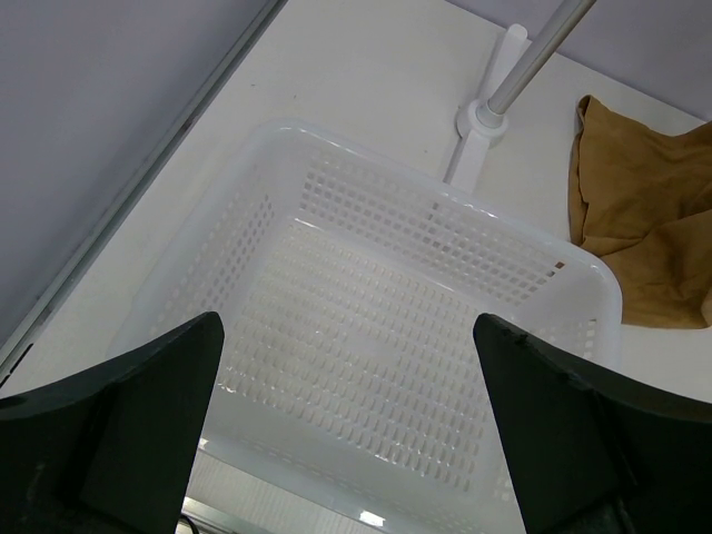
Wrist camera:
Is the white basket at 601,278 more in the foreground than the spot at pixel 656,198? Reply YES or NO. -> YES.
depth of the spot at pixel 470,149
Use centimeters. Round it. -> It's about 51 centimeters away.
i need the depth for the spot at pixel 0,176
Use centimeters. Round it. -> About 32 centimeters.
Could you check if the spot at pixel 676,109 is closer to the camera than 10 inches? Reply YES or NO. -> NO.
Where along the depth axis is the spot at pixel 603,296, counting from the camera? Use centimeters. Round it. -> Somewhere near 37 centimeters.
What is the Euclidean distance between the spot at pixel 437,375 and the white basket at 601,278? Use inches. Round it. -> About 7 inches apart.
